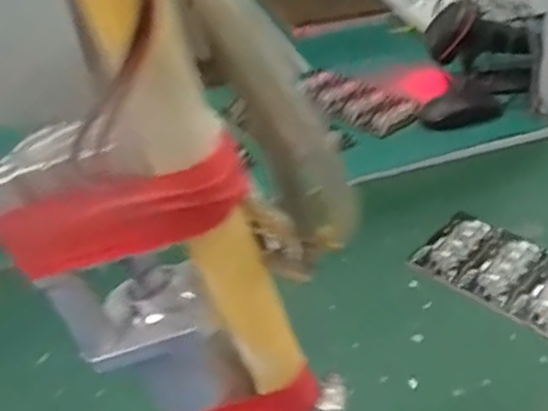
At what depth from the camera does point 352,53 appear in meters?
1.35

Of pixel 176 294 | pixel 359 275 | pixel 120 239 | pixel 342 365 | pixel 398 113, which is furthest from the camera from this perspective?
pixel 398 113

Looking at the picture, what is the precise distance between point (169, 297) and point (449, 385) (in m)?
0.38

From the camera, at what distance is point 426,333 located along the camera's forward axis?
56.0cm

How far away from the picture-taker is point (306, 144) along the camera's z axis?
126 mm

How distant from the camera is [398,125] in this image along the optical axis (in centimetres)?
84.2

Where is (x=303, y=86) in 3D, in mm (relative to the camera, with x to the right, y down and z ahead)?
(47, -178, 954)

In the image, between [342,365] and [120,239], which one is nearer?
[120,239]

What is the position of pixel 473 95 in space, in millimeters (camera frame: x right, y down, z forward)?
(282, -155, 863)

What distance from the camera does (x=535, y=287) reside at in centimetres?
57.7

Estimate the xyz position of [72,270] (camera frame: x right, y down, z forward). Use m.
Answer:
(-0.049, 0.016, 0.178)

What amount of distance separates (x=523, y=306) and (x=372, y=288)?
14.0 cm

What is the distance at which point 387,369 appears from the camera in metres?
0.53

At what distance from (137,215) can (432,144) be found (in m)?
0.69

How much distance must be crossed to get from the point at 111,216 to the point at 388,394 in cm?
40.5

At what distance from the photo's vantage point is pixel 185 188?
15.3 centimetres

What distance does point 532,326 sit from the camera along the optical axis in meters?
0.54

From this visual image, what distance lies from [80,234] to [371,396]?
396mm

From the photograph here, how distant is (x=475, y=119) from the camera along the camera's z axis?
829mm

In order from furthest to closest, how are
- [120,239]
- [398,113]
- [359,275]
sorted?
[398,113]
[359,275]
[120,239]

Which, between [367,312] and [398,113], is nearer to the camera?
[367,312]

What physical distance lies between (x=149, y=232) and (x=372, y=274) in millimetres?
478

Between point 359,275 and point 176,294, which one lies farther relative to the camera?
point 359,275
